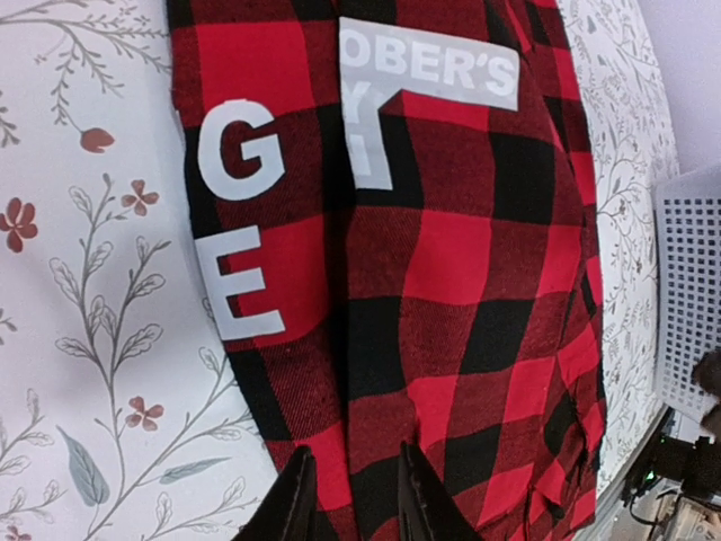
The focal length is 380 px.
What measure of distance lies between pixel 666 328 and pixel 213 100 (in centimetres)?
49.6

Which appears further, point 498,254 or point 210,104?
point 498,254

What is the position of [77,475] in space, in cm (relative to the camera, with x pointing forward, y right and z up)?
(10.1, -10.3, -7.7)

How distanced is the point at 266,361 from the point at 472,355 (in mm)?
93

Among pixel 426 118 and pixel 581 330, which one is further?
pixel 581 330

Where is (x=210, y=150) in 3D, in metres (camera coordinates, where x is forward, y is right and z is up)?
(0.115, -0.048, 0.037)

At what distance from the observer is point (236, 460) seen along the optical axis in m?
0.132

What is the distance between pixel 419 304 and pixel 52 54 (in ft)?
0.551

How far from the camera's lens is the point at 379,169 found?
12.5 cm

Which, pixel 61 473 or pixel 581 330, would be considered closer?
pixel 61 473

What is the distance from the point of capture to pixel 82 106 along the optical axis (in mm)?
101

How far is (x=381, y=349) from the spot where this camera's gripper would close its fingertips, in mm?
49

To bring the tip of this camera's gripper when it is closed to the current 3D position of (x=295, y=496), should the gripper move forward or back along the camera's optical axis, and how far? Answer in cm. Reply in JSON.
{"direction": "back", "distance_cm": 2.6}

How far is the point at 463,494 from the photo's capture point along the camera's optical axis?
0.592ft

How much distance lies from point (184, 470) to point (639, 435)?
0.527m

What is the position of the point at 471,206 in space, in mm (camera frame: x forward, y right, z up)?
(141, 44, 22)

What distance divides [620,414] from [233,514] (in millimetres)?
387

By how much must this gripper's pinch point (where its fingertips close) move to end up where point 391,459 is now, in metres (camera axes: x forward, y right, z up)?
(0.053, 0.014, -0.029)

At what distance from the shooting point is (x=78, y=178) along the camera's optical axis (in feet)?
0.337

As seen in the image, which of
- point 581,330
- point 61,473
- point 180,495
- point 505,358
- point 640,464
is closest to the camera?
point 61,473

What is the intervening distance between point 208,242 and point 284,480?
0.258 feet

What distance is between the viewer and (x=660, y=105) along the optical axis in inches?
15.43

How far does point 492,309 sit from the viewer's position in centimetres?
16.1

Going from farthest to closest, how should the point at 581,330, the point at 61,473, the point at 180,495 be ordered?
the point at 581,330 → the point at 180,495 → the point at 61,473

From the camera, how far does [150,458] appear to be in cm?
11.6

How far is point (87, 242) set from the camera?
0.106 m

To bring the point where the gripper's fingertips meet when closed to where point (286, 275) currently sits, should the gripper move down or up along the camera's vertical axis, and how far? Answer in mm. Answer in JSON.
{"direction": "up", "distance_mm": 48}
